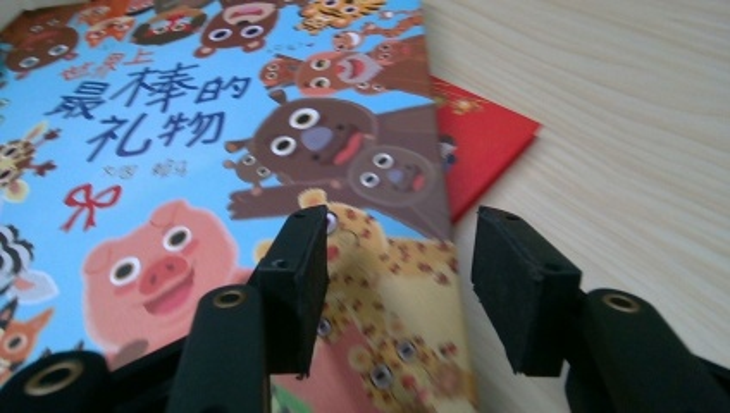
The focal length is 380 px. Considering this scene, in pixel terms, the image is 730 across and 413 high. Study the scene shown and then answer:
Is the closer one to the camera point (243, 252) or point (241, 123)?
point (243, 252)

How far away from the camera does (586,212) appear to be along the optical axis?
0.145 meters

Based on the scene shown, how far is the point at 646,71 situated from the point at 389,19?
129 mm

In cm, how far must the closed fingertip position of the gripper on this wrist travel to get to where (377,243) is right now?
0.7

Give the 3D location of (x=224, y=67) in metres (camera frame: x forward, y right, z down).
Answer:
(0.180, -0.068, -0.067)

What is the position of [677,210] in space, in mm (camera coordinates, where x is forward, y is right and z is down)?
(140, 118, 2)

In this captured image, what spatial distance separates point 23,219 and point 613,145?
238mm

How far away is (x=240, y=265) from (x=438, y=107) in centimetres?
11.3

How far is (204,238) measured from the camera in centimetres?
12.3

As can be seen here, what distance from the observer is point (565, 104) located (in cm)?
17.9

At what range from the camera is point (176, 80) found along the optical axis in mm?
180

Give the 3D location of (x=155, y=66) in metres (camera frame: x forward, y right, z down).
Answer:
(0.189, -0.106, -0.071)

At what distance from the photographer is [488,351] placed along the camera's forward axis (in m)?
0.122

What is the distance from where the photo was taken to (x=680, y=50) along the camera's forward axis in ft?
0.616

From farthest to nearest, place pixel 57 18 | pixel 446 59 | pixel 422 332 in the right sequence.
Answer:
1. pixel 57 18
2. pixel 446 59
3. pixel 422 332

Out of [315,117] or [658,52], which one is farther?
[658,52]

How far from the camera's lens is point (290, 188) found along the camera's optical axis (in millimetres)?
131

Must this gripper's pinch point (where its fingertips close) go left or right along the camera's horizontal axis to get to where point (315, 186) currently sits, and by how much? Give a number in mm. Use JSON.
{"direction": "left", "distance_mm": 26}

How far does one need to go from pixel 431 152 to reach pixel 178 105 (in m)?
0.116

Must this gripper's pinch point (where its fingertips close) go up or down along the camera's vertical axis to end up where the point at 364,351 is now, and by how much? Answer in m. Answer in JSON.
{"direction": "down", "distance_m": 0.031}

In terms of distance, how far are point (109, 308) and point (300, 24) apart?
6.17 inches

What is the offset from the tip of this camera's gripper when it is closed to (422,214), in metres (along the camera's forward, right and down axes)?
(0.006, 0.010, -0.004)

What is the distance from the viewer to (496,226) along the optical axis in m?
0.085

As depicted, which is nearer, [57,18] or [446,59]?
[446,59]

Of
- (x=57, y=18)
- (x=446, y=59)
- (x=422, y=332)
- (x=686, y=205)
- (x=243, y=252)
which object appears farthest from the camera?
(x=57, y=18)

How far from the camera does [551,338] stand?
70 mm

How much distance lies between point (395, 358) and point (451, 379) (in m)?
0.014
